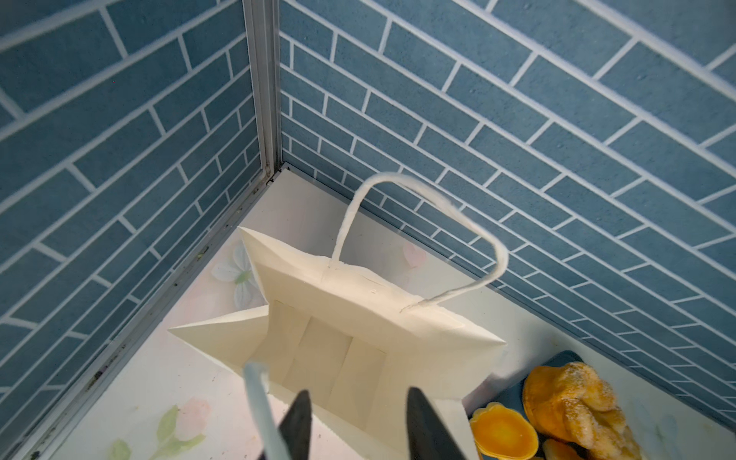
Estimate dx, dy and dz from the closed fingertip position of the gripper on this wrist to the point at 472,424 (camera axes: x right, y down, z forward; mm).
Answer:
(173, 196, 297)

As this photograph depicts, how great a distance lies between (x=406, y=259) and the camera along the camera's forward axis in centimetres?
53.7

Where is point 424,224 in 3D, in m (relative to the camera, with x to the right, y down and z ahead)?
(0.135, -0.049, 0.534)

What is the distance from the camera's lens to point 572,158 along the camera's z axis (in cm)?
32.7

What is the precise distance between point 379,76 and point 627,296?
53.8cm

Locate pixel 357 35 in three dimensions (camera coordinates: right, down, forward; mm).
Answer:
(-3, -254, 327)

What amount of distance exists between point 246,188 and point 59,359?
370mm

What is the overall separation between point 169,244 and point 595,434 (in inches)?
27.99

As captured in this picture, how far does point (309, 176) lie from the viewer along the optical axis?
0.573 meters

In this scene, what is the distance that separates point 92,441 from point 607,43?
69.5 centimetres

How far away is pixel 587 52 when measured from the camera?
25.2 cm

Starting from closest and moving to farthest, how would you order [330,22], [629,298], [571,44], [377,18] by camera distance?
1. [571,44]
2. [377,18]
3. [330,22]
4. [629,298]

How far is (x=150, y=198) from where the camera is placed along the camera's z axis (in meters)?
0.349

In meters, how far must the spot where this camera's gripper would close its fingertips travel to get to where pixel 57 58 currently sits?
0.331

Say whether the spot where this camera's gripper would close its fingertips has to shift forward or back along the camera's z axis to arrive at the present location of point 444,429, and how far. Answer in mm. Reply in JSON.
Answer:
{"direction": "back", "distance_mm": 21}

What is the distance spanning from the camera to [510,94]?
305mm

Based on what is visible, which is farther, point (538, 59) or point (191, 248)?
point (191, 248)

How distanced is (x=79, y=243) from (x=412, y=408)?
1.297 ft

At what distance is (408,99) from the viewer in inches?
14.21

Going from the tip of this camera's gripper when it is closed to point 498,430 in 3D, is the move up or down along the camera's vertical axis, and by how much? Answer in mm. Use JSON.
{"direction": "down", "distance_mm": 199}

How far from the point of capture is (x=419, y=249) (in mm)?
553

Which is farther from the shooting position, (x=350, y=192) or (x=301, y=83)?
(x=350, y=192)

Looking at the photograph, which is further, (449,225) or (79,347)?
(449,225)

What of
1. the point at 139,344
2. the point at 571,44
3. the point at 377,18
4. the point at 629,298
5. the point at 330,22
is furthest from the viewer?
the point at 629,298

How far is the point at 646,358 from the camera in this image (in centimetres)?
54.0

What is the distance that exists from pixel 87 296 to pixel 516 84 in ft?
1.888

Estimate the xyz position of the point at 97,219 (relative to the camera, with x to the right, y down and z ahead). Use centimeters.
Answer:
(-30.0, -3.4, 29.6)
